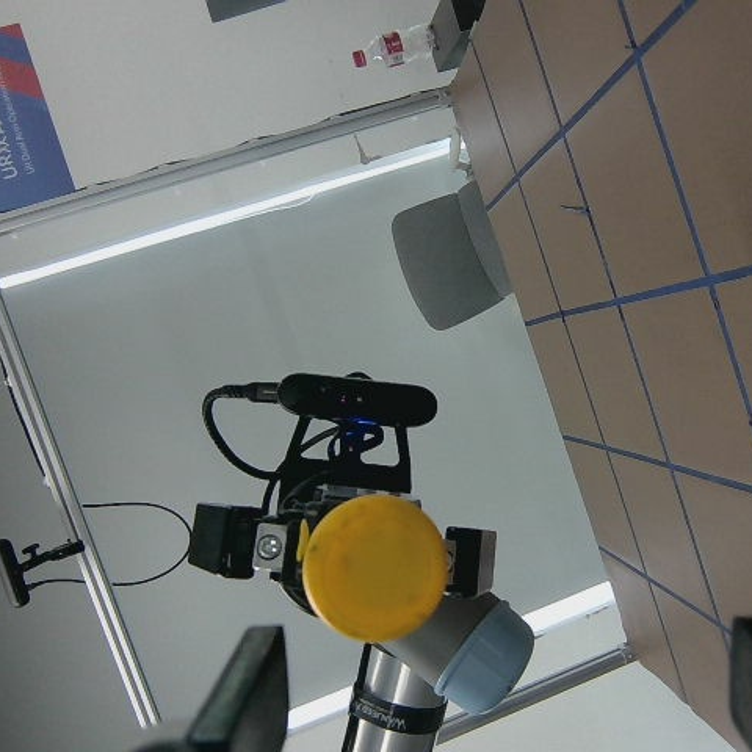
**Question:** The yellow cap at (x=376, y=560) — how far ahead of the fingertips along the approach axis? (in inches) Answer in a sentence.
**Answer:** The approach-axis offset between the TCP and the yellow cap at (x=376, y=560) is 1.5 inches.

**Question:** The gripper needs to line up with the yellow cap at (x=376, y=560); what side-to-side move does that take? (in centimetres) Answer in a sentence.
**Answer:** The side-to-side move that centers the gripper on the yellow cap at (x=376, y=560) is 3.2 centimetres to the left.

